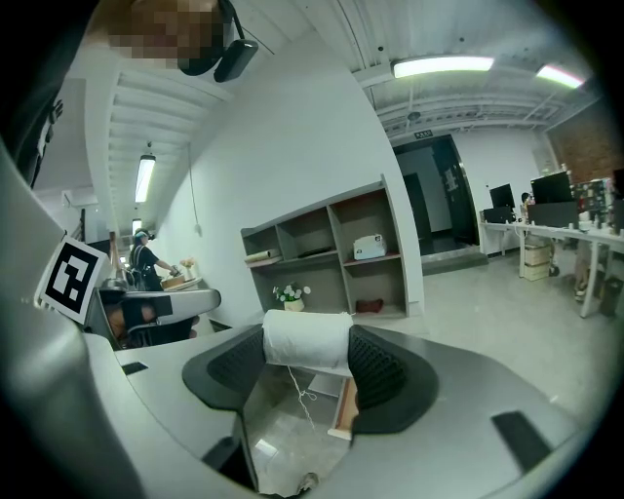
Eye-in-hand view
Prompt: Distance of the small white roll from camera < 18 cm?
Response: yes

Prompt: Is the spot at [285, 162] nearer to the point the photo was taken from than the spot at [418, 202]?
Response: yes

